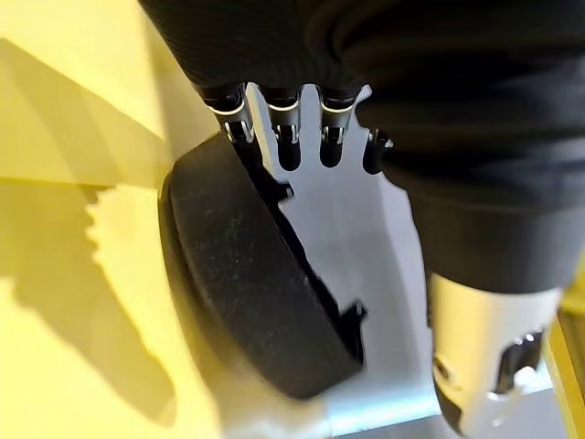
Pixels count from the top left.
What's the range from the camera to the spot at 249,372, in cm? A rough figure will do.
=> I'd estimate 20 cm.
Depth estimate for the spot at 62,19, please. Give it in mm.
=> 108 mm.
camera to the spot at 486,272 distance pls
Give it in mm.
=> Estimated at 61 mm.
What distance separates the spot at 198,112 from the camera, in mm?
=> Maybe 218 mm.
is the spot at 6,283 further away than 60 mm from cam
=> Yep.
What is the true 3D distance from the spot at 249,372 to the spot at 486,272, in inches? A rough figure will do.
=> Best guess: 7 in.
